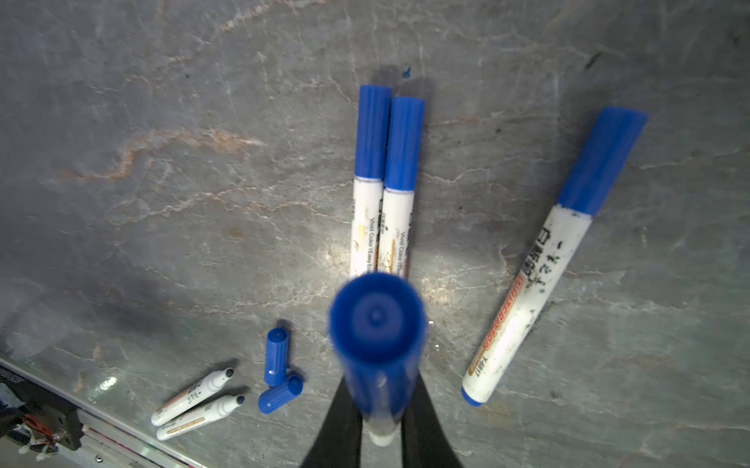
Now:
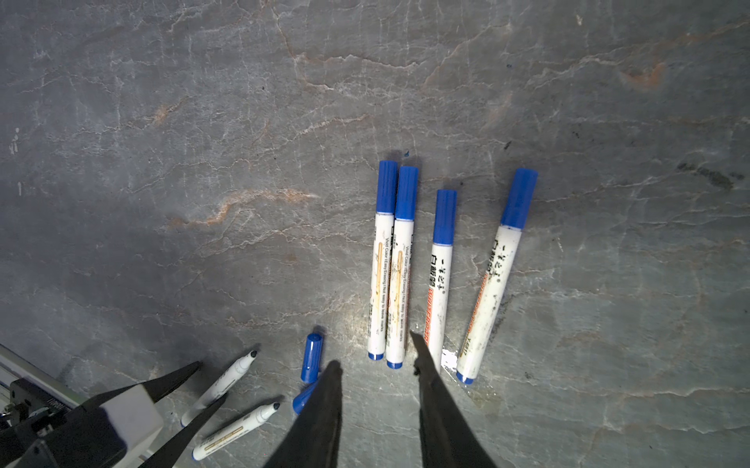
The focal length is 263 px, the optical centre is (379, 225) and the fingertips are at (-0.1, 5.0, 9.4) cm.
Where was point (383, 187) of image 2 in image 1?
[365, 136]
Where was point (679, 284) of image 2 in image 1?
out of view
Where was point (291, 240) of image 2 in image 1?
[233, 209]
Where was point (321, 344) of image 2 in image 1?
[287, 343]
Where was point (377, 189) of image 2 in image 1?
[356, 137]
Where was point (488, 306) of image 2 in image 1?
[520, 323]
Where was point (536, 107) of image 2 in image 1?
out of view
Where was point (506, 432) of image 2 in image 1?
[514, 446]
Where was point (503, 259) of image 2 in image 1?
[555, 261]
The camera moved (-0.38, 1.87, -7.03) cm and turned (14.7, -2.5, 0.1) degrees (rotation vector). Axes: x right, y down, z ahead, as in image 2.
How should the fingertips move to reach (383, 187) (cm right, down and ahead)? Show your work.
Match in image 1: (365, 136)
Lens distortion: small
Corrected for the turn = (365, 136) rotated by (-14.7, 2.5, -0.1) degrees = (377, 207)
Disparity in y = 207 - 187 = 20 px
Pixels from centre = 207 - 225 = -18 px
Depth = (focal length × move down - pixels from centre × move ahead) / disparity = (263 × 1.87 - (-18) × (-7.03)) / 20 = (491.81 - 126.54) / 20 = 365.27 / 20 = 18.3 cm
Right of the camera ≈ 0.2 cm
Down from the camera ≈ -2.5 cm
Offset = (right, down, depth) - fingertips = (0.2, -2.5, 18.3) - (-0.1, 5.0, 9.4) = (0.3, -7.5, 8.9) cm
Is that point where the fingertips would close? no
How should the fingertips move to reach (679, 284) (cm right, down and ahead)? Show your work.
Match in image 1: out of view, so can't triangulate
Estimated depth ≈ 15.0 cm
Right of the camera ≈ 17.1 cm
Down from the camera ≈ 3.2 cm
Offset = (right, down, depth) - fingertips = (17.1, 3.2, 15.0) - (-0.1, 5.0, 9.4) = (17.2, -1.8, 5.6) cm
Is that point where the fingertips would close? no
